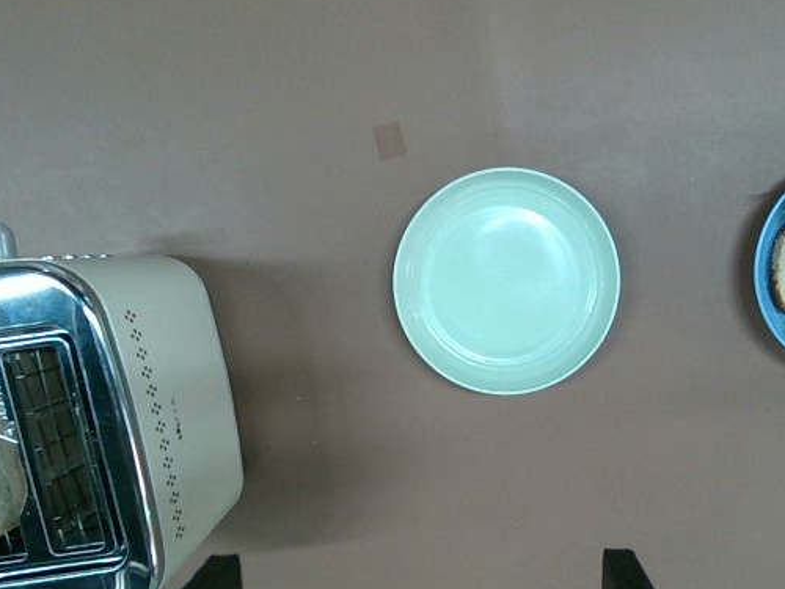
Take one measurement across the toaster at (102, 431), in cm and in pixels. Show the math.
True size ≈ 18.0 cm
Opposite edges: (2, 431), (237, 431)
Size in pixels = 237 - 2 = 235 px
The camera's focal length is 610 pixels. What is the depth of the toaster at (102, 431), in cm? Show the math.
Distance from the camera = focal length * true size / size in pixels = 610 * 18.0 / 235 = 46.7 cm
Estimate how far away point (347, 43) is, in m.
0.525
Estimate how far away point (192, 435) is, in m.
0.463
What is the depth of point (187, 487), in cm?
45.0
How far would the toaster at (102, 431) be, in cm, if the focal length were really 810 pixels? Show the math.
Distance from the camera = focal length * true size / size in pixels = 810 * 18.0 / 235 = 62.0 cm
